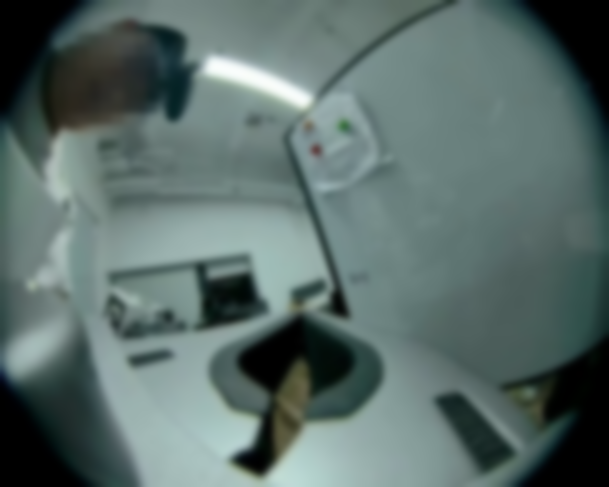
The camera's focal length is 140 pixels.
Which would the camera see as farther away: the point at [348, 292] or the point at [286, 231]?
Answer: the point at [286, 231]
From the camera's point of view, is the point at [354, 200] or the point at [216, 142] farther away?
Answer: the point at [216, 142]
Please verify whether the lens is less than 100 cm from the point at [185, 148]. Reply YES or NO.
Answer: NO
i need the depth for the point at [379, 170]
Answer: 26 cm
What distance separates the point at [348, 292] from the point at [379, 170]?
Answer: 29 cm
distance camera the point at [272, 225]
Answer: 273 cm
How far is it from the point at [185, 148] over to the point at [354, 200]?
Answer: 285 cm
